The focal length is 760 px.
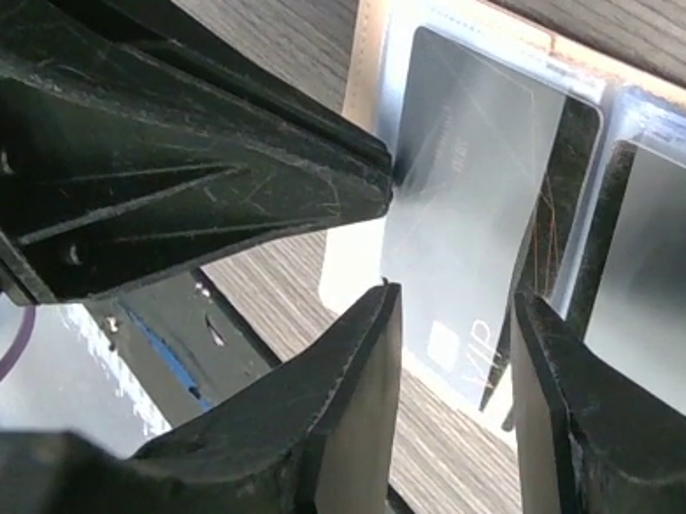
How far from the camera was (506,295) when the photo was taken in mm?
176

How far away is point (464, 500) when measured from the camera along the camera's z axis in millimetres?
226

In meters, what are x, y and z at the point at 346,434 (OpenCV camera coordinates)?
(0.001, 0.021, 0.092)

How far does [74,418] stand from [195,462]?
490 millimetres

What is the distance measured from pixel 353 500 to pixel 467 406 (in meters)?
0.110

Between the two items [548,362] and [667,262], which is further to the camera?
[667,262]

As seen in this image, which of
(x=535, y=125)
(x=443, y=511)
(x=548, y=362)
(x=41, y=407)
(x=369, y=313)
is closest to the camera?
(x=548, y=362)

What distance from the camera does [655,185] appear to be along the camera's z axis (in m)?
0.136

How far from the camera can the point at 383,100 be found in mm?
190

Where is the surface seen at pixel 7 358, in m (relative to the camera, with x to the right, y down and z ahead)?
(-0.173, 0.053, 0.432)

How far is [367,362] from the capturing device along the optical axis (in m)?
0.110

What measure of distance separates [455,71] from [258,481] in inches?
5.09

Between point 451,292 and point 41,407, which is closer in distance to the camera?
point 451,292

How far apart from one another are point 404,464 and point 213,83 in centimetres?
13.6

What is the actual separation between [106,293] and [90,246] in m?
0.012

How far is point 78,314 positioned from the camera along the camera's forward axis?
1.463 feet

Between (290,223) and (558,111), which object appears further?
(290,223)

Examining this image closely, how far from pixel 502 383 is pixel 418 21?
9.0cm

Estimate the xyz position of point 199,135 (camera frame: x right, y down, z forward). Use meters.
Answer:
(-0.028, -0.024, 0.156)

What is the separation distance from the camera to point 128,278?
0.601 feet

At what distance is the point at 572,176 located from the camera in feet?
0.494

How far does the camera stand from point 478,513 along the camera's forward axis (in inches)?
8.72

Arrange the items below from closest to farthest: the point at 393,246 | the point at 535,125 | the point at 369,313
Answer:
1. the point at 369,313
2. the point at 535,125
3. the point at 393,246
